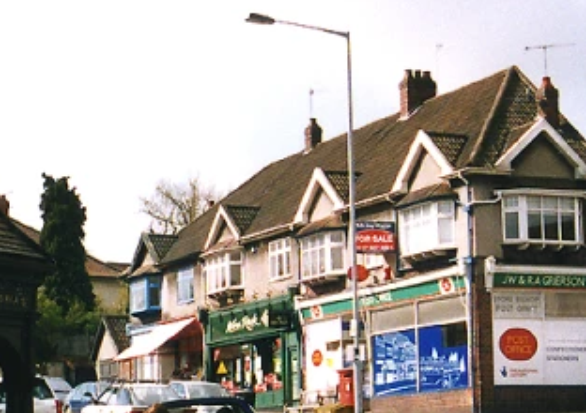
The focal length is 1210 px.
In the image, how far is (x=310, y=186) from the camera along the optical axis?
50672 millimetres

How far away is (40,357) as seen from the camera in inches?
2869

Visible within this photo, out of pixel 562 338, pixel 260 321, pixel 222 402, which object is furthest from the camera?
pixel 260 321

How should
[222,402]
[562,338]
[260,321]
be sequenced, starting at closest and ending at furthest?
[222,402]
[562,338]
[260,321]

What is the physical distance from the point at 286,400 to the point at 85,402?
599 inches

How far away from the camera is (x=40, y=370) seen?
72317 mm

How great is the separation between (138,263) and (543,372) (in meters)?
34.3

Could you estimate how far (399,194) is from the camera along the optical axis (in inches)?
1749

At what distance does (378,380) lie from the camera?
44.7 meters

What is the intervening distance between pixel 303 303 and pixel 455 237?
10.2 m

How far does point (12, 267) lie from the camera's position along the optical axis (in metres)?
10.8

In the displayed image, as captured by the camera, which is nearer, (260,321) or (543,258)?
(543,258)

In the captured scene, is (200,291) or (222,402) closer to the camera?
(222,402)

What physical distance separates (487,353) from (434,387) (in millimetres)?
2847

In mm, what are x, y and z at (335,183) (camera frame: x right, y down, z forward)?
(1689, -923, 49498)

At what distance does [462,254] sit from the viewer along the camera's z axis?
41.0 m

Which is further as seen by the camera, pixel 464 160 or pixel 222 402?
pixel 464 160

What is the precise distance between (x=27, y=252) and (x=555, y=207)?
108ft

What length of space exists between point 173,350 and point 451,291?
24.7m

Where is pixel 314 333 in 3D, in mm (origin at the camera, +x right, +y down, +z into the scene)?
(880, 5168, 49154)

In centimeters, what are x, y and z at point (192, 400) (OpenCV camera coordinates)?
(-143, 277, 1701)

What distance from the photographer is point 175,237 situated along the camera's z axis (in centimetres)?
6758

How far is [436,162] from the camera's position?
4300 cm
